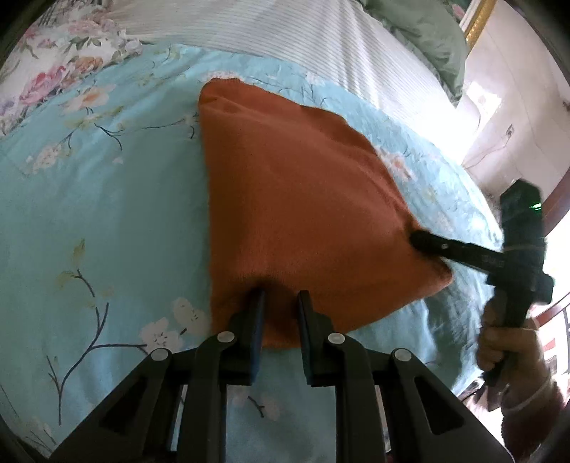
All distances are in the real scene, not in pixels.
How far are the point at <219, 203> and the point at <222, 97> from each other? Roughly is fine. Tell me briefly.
It comes to 7 in.
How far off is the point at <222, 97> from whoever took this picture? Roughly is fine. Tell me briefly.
The camera is 9 in from the point at <222, 97>.
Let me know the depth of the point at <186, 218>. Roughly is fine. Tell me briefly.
Approximately 6 in.
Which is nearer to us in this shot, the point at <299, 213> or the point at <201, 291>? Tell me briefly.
Pretty sure it's the point at <201, 291>.
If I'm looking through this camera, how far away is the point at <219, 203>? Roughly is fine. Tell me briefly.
The depth is 5 in.
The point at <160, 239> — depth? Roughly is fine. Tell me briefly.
Roughly 5 in from the viewpoint.
